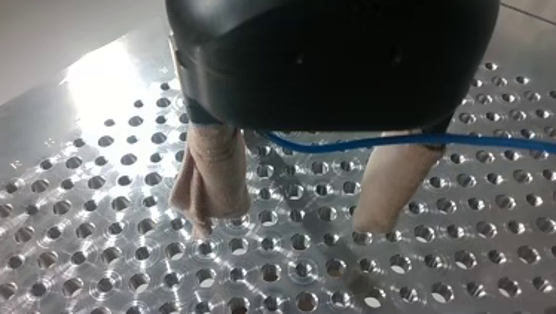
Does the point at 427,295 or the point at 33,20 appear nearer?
the point at 427,295

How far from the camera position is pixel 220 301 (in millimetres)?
187

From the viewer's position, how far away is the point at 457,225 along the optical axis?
0.680ft

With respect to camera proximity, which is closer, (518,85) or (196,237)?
(196,237)

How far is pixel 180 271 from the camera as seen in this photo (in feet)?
0.646

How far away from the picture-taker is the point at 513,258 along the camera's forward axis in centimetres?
19.6

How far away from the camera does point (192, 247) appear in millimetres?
205

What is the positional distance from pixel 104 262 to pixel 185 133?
0.272 feet

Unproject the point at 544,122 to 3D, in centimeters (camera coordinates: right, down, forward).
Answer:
(14.6, -1.9, 24.8)

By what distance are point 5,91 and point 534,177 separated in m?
0.303

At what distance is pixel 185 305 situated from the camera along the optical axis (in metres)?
0.187

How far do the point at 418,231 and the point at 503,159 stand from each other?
6.5cm

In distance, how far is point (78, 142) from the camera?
0.250 meters

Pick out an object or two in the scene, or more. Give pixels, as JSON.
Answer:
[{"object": "blue cable", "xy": [480, 142]}]

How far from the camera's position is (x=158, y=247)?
205mm

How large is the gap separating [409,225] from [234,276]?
0.084 metres

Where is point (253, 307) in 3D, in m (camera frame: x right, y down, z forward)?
(-0.010, 0.062, 0.185)

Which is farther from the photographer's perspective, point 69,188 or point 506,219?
point 69,188
